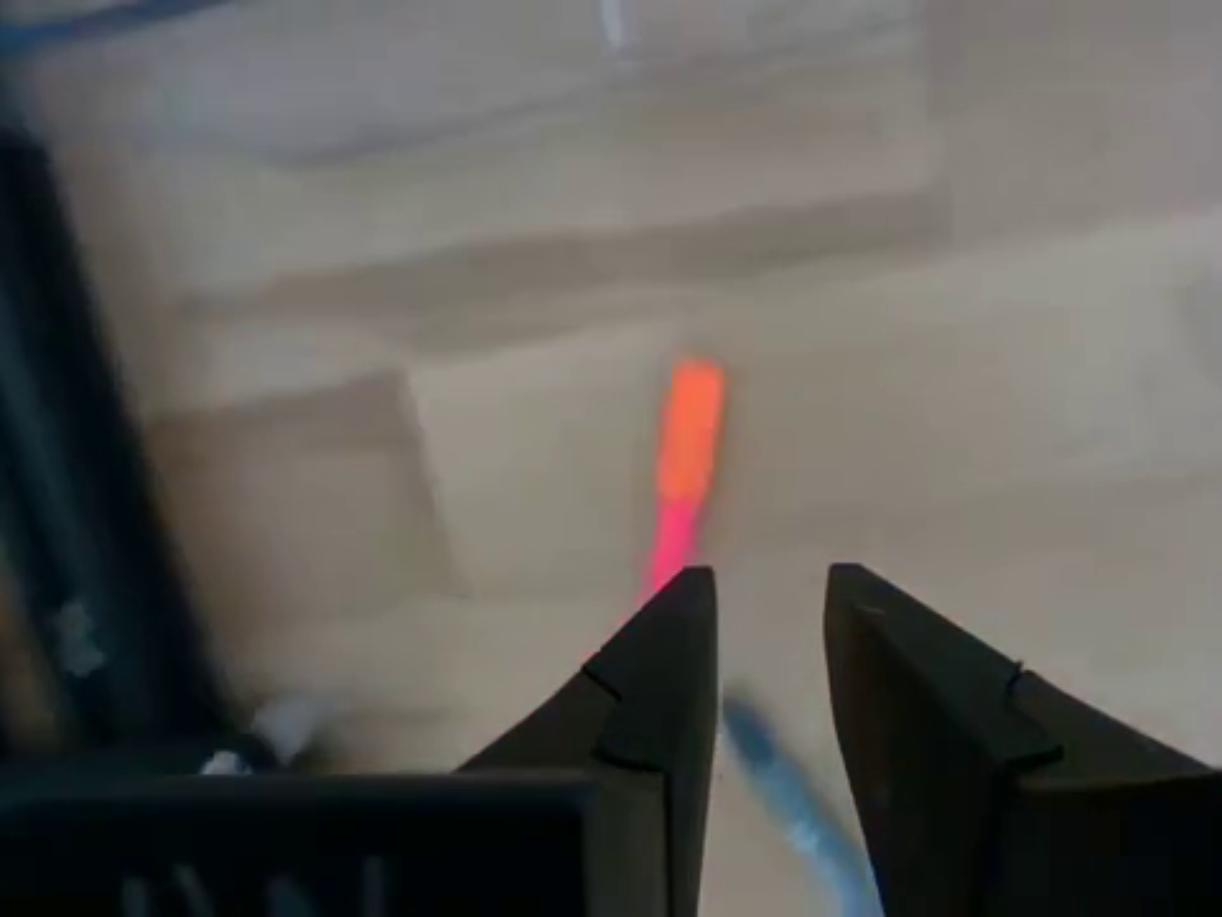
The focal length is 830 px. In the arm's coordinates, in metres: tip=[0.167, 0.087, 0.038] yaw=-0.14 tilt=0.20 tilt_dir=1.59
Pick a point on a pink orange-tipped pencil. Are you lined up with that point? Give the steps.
Pink orange-tipped pencil: at (691, 429)
Spot straight below the gripper: (751, 520)
Error right in the picture ~ -0.012 m
Error up in the picture ~ 0.019 m
Picture right, in the arm's axes = (cos(yaw), sin(yaw)) = (cos(-0.14), sin(-0.14)) = (0.990, -0.140)
Picture up, in the arm's axes = (-sin(yaw), cos(yaw)) = (0.140, 0.990)
Move = error right * picture right + error up * picture up = -0.012 * (0.990, -0.140) + 0.019 * (0.140, 0.990) = (-0.009, 0.020) m
Target = tip + move = (0.167, 0.087) + (-0.009, 0.020) = (0.158, 0.107) m
Distance to move = sqrt((-0.009)**2 + 0.020**2) = 0.022 m
Lined up (within 0.02 m)? 0.022 >= 0.02, so no
